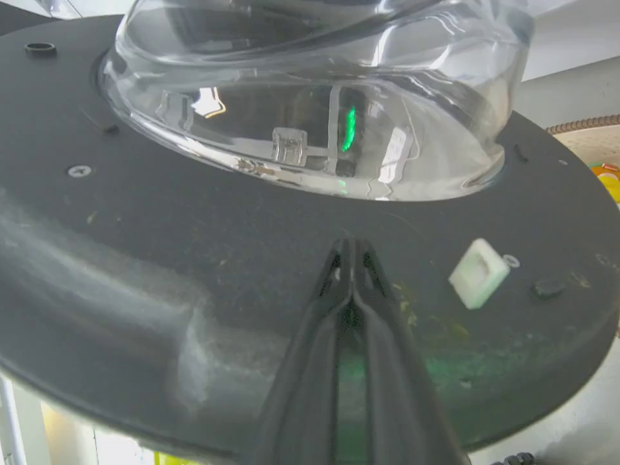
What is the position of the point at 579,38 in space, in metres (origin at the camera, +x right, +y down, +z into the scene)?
(0.350, -0.254, 0.362)

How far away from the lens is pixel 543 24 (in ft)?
1.108

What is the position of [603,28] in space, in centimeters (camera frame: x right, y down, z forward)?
(35.0, -24.6, 32.6)

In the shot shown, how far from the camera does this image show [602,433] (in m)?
0.449

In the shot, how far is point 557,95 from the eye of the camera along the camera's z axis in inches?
20.25

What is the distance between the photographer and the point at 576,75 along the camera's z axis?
477 mm

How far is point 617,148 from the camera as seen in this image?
38.4 centimetres

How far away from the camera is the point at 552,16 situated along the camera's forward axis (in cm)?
31.8

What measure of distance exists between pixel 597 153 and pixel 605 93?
0.387ft

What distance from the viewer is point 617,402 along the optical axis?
1.415 feet

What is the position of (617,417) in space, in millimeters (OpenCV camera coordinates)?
(480, 292, 429)

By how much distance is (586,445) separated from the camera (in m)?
0.471

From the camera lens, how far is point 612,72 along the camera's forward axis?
42.2 centimetres

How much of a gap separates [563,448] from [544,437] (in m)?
0.038
